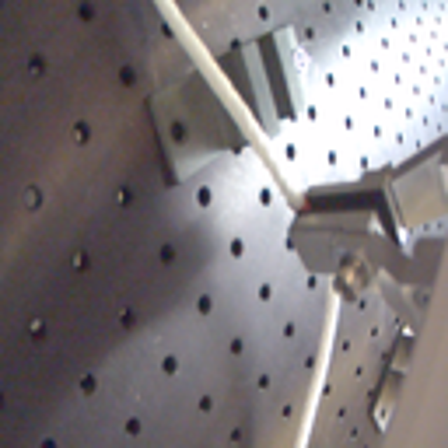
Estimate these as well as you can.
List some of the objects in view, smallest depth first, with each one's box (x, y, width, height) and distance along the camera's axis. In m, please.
gray metal bracket: [147, 28, 161, 154], 0.150 m
gray metal bracket: [371, 326, 45, 108], 0.251 m

